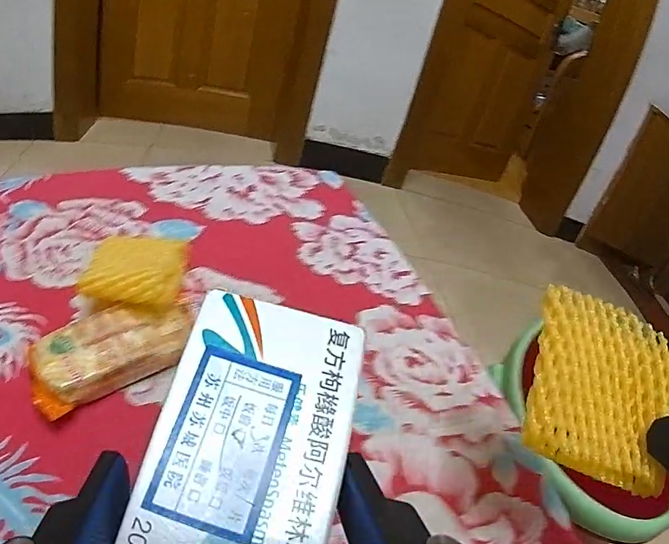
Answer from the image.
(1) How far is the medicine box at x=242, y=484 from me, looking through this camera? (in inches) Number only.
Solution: 3.8
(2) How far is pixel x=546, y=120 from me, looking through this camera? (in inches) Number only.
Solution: 85.7
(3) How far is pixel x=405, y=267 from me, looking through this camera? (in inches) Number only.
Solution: 14.9
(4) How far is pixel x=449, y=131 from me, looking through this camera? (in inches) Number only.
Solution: 81.4
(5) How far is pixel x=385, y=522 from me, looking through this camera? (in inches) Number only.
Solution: 3.3
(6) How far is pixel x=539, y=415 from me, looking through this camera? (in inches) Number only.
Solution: 6.6
